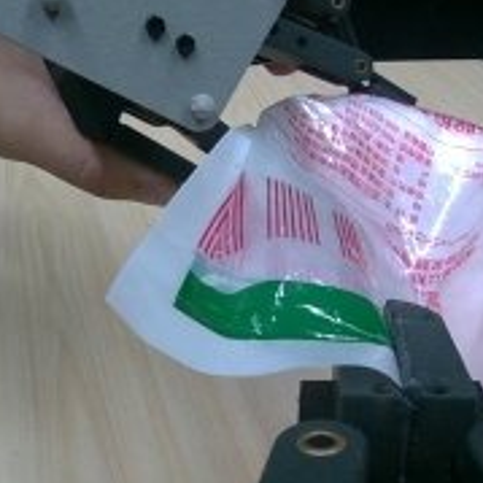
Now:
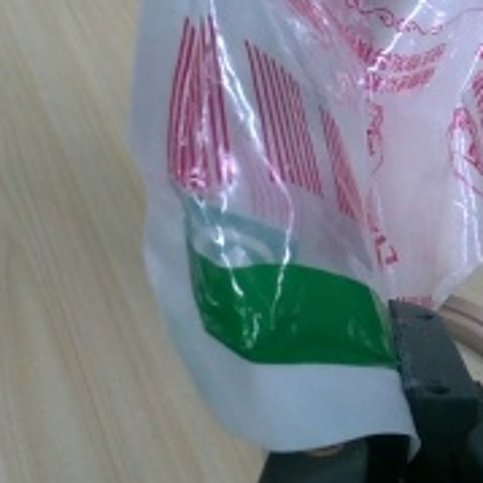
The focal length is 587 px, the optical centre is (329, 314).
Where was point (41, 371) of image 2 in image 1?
[87, 478]
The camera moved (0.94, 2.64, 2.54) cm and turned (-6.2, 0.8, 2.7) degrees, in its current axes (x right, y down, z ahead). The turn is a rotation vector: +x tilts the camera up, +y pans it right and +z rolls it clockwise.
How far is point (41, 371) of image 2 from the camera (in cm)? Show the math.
Same point in image 1: (87, 478)
Lens distortion: small
Corrected for the turn = (87, 478) rotated by (6.2, -0.8, -2.7) degrees = (90, 423)
Disparity in y = 423 − 371 = 52 px
Pixels from centre = 423 − 314 = 109 px
Depth = (focal length × move down − pixels from centre × move ahead) / disparity = (587 × 2.64 − 109 × 2.54) / 52 = (1549.68 − 276.86) / 52 = 1272.82 / 52 = 24.5 cm
